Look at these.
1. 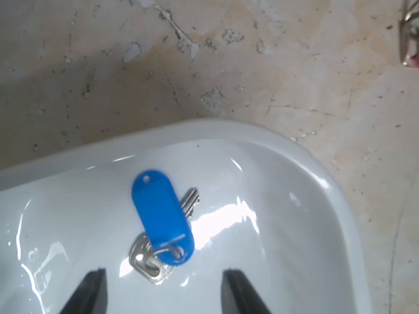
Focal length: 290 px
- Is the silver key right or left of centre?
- left
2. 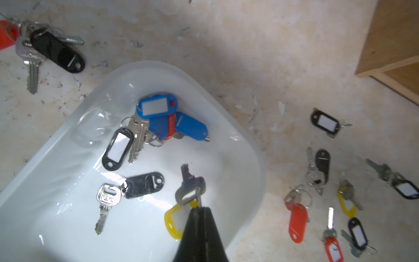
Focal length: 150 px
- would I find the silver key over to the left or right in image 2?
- left
